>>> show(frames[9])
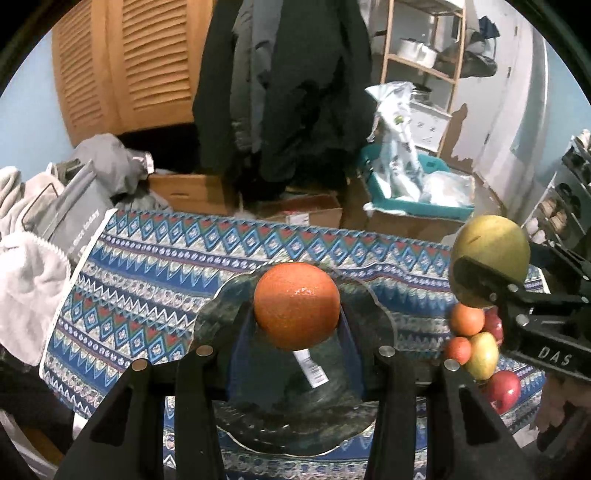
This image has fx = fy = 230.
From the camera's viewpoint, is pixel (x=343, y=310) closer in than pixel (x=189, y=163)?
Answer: yep
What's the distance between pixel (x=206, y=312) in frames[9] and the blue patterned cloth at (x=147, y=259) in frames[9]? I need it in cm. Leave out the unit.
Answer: 16.6
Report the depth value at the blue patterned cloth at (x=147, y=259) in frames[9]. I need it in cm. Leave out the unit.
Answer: 34.1
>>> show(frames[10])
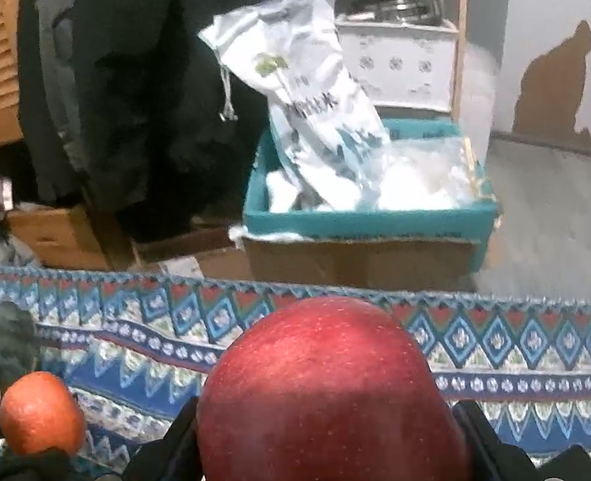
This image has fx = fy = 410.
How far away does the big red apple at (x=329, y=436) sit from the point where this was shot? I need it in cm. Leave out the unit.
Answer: 6.6
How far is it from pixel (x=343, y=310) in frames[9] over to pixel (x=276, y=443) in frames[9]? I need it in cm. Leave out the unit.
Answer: 21.9
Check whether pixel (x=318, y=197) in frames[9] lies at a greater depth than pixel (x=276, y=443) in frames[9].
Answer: yep
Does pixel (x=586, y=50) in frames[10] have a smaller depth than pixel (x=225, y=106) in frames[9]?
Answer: nope
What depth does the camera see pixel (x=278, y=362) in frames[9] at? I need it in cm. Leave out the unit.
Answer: 26.5
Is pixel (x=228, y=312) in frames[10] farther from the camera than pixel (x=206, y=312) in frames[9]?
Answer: yep
